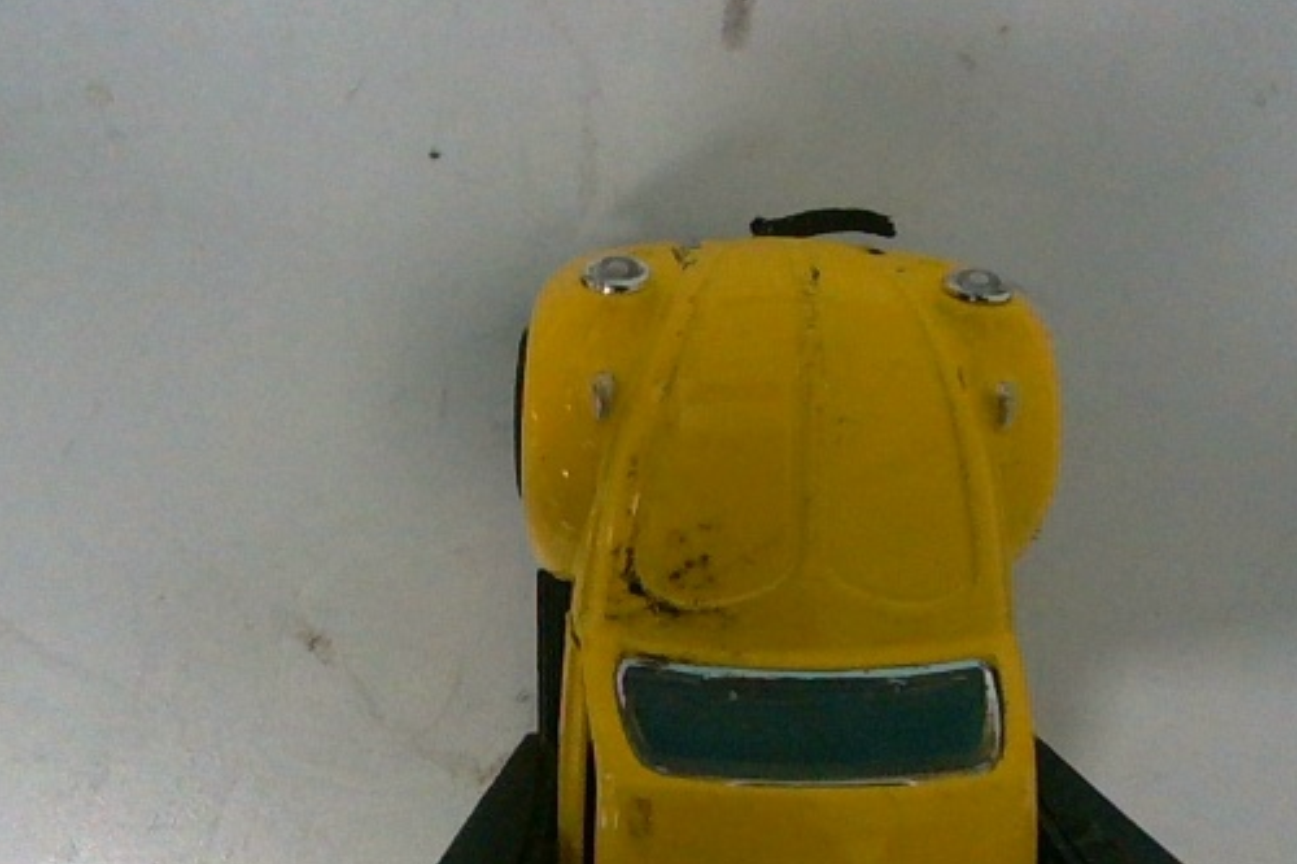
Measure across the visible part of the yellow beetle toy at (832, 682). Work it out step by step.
True size: about 3.6 cm
Edges: (561, 682), (1025, 682)
Size in the image = 1025 - 561 = 464 px
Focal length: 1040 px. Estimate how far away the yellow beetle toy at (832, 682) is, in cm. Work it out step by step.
Distance from the camera = focal length * true size / size in the image = 1040 * 3.6 / 464 = 8.1 cm
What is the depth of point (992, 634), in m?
0.082
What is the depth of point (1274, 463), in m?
0.119
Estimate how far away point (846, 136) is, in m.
0.108
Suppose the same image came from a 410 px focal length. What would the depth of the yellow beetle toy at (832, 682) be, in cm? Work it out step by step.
Distance from the camera = focal length * true size / size in the image = 410 * 3.6 / 464 = 3.2 cm
